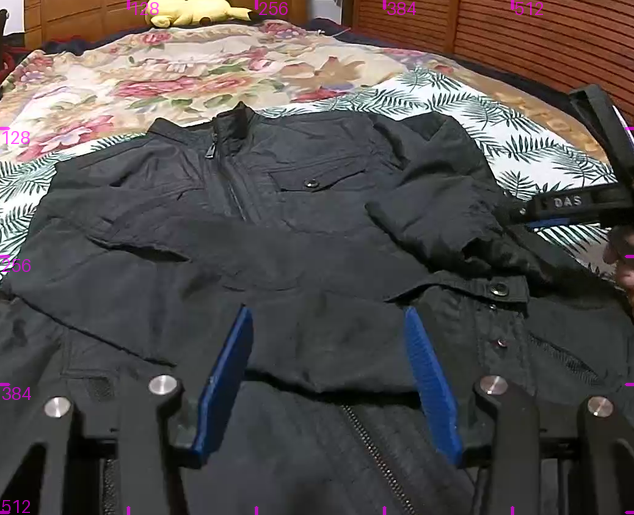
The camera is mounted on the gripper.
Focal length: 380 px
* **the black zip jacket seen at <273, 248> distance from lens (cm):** 33.2
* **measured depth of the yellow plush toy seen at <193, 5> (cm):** 132.2
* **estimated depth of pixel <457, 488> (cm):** 16.3
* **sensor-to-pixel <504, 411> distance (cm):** 6.9
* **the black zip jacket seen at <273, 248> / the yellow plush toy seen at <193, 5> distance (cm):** 156.3
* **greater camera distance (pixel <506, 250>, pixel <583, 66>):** pixel <583, 66>
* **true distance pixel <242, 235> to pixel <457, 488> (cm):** 26.5
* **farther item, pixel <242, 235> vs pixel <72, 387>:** pixel <242, 235>
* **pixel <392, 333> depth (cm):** 24.2
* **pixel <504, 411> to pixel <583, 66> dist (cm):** 96.3
